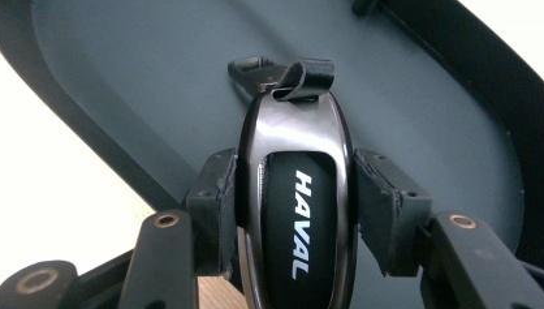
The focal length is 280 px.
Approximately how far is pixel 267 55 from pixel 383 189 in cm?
10.3

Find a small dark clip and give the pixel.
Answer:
[253, 71]

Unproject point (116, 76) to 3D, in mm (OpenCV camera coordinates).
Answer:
(-80, -40, 144)

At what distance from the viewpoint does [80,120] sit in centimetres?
13.9

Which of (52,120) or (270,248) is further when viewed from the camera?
(52,120)

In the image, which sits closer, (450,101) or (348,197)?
(348,197)

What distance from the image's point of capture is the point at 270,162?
84mm

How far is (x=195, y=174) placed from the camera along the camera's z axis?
0.464 feet

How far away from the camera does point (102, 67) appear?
0.474ft

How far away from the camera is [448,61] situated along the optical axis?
151 millimetres

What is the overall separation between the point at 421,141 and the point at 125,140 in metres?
0.152

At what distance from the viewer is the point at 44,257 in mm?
135

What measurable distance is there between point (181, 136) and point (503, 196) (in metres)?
0.170

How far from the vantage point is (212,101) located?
0.477ft

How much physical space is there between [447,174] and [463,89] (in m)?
0.047

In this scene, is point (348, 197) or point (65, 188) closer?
point (348, 197)

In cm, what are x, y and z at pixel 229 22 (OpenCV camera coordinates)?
(-2.3, -7.0, 15.0)

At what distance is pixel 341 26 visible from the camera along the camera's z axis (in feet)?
0.500
